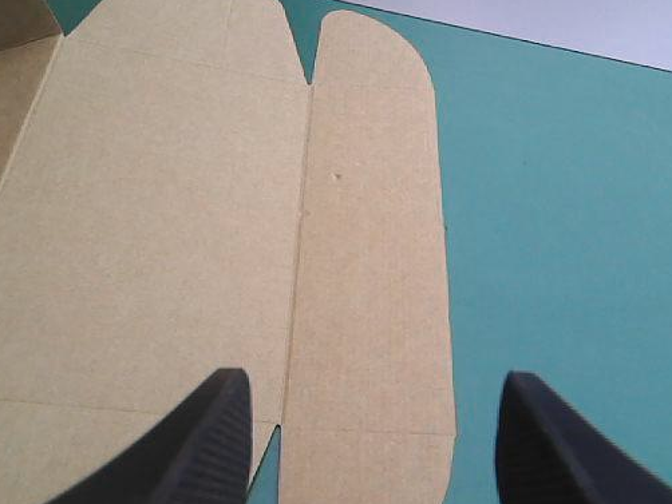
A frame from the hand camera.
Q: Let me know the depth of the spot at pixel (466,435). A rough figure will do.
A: Approximately 0.38m.
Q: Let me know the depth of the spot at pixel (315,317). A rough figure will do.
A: Approximately 0.42m.
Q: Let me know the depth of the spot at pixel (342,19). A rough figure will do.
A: Approximately 0.57m.
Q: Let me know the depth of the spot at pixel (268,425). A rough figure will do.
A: Approximately 0.38m.
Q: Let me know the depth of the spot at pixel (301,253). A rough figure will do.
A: Approximately 0.44m.
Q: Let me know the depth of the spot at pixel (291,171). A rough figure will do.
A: Approximately 0.48m.
